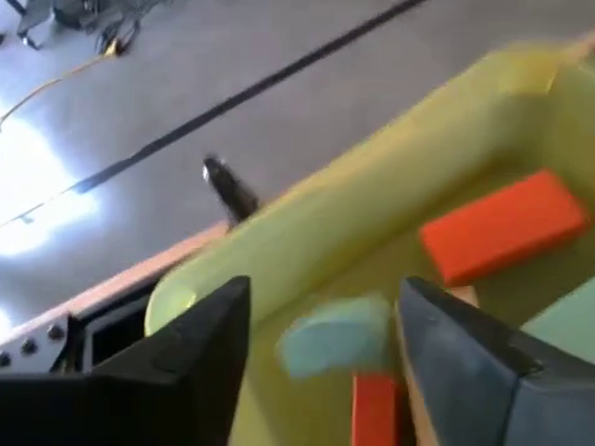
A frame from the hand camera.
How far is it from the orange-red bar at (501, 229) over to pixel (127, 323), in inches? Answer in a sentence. I'd say 7.9 inches.
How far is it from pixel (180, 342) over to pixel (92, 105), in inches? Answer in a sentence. I'd say 95.8 inches.
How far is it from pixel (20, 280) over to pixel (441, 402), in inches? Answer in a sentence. I'd say 80.6 inches.
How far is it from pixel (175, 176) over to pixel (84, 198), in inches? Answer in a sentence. I'd say 19.6 inches.
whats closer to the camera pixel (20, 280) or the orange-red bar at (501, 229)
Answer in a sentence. That would be the orange-red bar at (501, 229).
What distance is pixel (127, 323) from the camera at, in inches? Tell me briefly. About 9.0 inches.
